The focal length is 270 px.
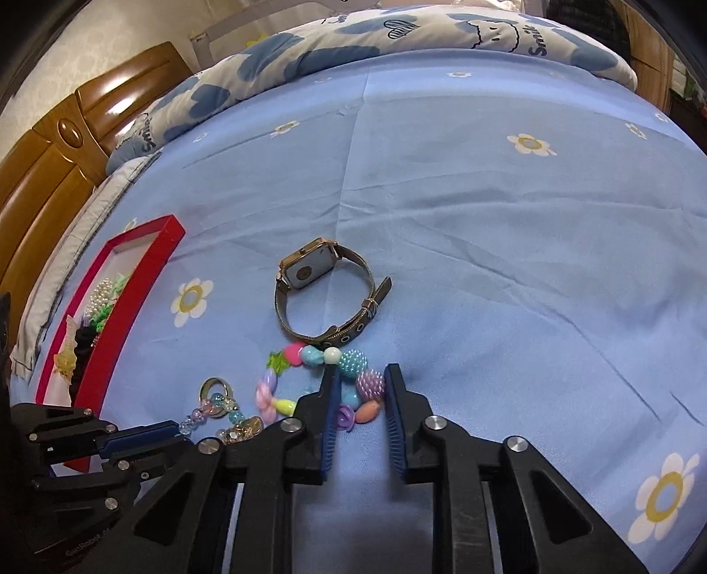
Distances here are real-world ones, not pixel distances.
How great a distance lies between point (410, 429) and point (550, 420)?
6.7 centimetres

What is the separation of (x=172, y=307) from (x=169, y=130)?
2.754 feet

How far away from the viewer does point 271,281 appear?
175 millimetres

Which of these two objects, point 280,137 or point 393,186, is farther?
point 280,137

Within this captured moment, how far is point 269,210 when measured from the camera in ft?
0.744

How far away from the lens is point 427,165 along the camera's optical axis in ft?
0.683

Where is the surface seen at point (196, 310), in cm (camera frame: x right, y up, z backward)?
(-11.7, -1.6, -17.9)

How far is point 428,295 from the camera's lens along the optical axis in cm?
13.9

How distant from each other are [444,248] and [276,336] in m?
0.109

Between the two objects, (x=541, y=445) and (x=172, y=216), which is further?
(x=172, y=216)

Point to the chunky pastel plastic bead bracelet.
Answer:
(369, 384)

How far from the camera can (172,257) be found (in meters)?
0.239

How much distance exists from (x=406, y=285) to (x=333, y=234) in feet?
0.224

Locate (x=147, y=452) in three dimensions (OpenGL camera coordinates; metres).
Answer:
(-0.111, -0.085, -0.093)

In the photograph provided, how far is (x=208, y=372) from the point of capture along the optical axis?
0.473 ft

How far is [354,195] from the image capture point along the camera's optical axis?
0.674 ft

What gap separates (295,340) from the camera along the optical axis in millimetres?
142

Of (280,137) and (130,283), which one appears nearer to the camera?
(130,283)
